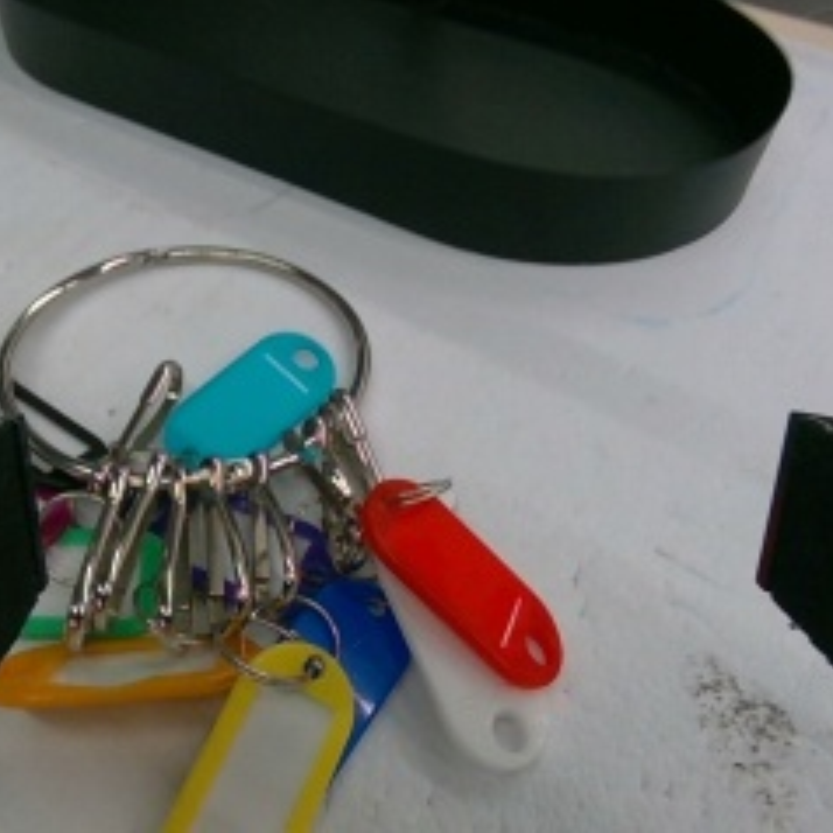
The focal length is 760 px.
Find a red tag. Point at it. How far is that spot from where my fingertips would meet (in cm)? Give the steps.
Where the fingertips would meet: pixel (377, 456), depth ≈ 11.2 cm
Red tag: pixel (425, 544), depth ≈ 13.9 cm
Ahead = object depth - fingertip depth = 13.9 - 11.2 = 2.7 cm
Right of the fingertips ≈ 1.1 cm
Down from the fingertips ≈ 1.8 cm
Total distance = sqrt(ahead^2 + right^2 + down^2) = sqrt(2.7^2 + 1.1^2 + 1.8^2) = 3.4 cm
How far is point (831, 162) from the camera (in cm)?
25.7
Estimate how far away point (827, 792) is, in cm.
13.0
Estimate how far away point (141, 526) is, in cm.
15.2
